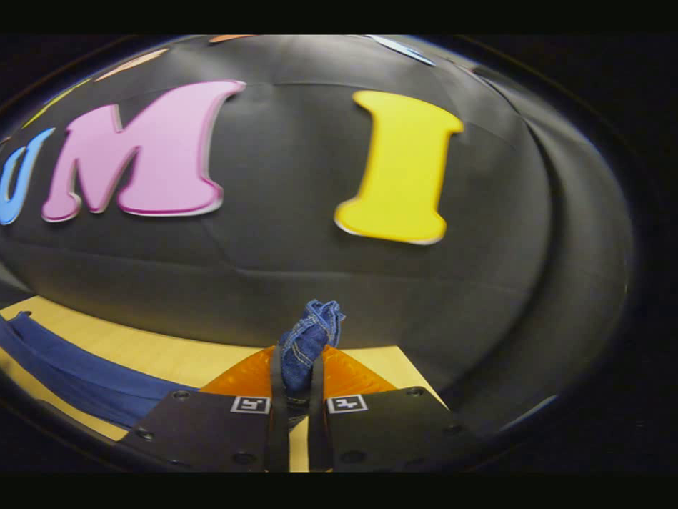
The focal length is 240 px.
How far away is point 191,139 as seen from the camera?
22.9 cm

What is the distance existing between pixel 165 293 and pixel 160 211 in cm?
19.9

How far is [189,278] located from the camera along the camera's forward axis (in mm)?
336

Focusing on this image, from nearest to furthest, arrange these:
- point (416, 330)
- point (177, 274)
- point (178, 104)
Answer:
1. point (178, 104)
2. point (177, 274)
3. point (416, 330)

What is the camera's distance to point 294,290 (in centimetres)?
38.8

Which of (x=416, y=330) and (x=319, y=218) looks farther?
(x=416, y=330)

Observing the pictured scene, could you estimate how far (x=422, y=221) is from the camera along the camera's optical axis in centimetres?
38.3

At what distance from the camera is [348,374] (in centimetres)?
9.1

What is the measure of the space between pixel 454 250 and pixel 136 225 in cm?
59.9

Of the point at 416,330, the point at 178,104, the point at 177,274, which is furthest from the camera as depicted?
the point at 416,330

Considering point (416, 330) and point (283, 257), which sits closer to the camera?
point (283, 257)

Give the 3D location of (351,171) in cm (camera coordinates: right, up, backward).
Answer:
(2.2, 13.7, -31.6)

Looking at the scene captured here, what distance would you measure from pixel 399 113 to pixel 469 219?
272 mm

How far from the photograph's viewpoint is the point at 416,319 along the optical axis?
49.9 cm

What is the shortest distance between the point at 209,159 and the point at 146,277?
285mm

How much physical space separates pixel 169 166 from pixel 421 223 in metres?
0.419

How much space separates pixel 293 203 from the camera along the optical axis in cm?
31.1

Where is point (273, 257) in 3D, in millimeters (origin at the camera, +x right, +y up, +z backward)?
(-103, -4, -346)

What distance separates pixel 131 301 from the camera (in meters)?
0.341

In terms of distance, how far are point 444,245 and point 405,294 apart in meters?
0.138

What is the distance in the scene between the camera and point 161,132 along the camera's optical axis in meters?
0.207

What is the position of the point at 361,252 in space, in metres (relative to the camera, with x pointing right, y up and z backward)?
(0.039, 0.003, -0.381)

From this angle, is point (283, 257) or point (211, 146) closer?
point (211, 146)
